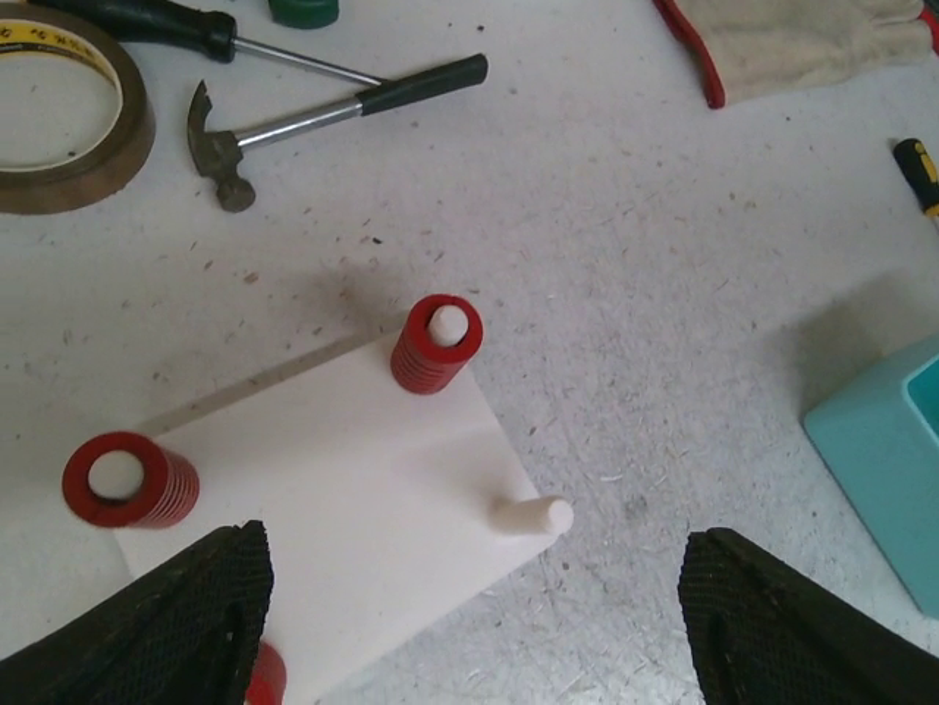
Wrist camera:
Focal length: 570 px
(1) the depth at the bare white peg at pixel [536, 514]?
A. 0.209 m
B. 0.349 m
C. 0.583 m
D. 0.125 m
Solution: A
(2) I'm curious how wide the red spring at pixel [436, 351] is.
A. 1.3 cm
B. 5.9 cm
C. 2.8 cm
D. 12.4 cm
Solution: C
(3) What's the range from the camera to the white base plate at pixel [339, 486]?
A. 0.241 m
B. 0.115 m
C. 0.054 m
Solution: A
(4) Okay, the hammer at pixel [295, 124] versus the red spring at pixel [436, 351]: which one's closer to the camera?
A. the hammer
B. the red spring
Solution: B
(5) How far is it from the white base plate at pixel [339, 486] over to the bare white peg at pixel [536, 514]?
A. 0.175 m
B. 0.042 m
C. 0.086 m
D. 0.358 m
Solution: C
